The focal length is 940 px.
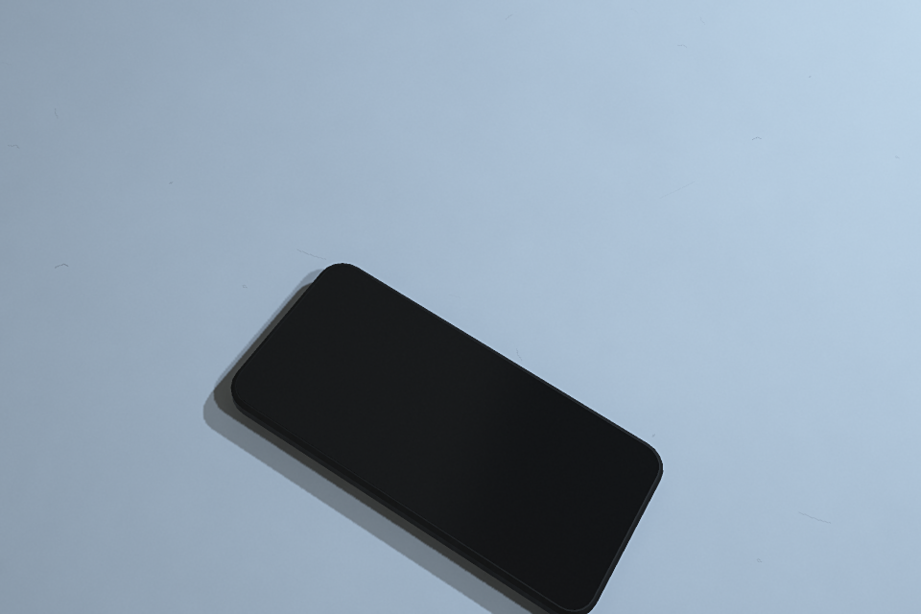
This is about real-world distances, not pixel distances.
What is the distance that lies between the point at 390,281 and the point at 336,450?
7.3cm

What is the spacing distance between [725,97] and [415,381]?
205 mm

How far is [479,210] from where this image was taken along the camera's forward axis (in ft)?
1.23

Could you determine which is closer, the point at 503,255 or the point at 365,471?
the point at 365,471

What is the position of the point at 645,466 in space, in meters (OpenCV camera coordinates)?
(0.063, 0.055, 0.323)

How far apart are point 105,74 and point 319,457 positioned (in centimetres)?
18.9

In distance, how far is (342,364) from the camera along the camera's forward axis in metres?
0.33

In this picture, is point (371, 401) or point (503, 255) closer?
point (371, 401)

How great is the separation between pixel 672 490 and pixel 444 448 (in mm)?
82

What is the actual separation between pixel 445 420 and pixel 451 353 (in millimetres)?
26

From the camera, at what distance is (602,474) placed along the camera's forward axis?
32.0 cm

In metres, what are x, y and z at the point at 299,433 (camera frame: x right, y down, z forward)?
(-0.053, 0.042, 0.313)

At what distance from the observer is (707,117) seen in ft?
1.37

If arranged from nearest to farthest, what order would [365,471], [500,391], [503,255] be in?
[365,471] → [500,391] → [503,255]

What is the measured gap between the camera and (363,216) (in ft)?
1.21

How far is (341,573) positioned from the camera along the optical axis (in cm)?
30.1

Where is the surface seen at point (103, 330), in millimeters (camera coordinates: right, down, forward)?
(-125, 8, 330)

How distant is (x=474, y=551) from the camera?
302 mm

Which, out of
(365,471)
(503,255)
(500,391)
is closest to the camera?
(365,471)

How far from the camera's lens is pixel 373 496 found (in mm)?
310

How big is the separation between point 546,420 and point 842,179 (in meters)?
0.19

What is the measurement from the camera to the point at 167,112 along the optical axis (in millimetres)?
379
